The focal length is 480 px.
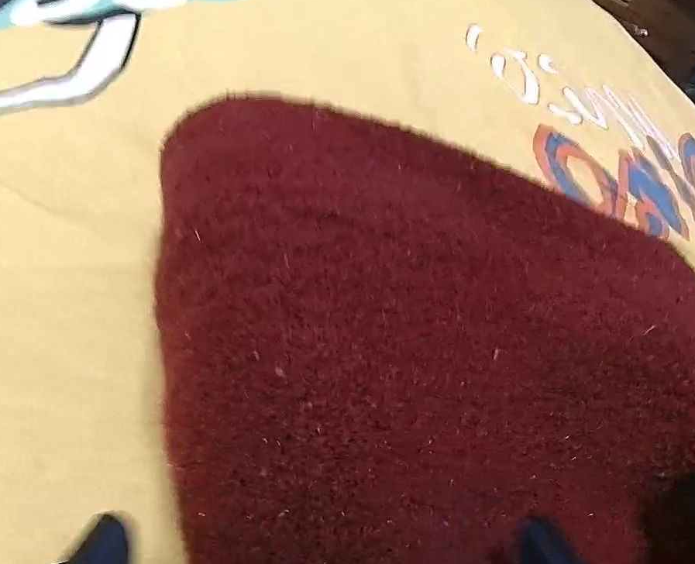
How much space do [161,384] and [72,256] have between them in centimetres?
7.9

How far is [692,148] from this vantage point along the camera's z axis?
495mm

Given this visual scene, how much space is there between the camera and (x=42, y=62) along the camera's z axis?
0.867ft

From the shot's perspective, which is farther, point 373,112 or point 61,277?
point 373,112

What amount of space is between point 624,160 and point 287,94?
0.299m

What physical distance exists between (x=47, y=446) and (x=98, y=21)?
1.050 ft

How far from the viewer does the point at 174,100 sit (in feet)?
0.863

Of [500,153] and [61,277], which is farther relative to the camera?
[500,153]

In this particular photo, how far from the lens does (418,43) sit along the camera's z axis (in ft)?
1.216

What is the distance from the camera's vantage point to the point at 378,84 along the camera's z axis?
0.316 metres

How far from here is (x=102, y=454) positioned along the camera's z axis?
6.30 inches

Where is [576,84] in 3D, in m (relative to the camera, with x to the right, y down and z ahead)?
(0.241, -0.222, 0.441)

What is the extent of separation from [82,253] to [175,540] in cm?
13.5

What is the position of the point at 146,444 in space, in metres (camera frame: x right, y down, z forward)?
(-0.078, 0.060, 0.166)

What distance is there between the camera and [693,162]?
1.529ft

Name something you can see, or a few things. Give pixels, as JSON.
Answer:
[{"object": "folded dark red fuzzy garment", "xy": [396, 417]}]

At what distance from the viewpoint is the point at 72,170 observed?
0.724 ft

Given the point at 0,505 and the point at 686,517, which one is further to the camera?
the point at 0,505
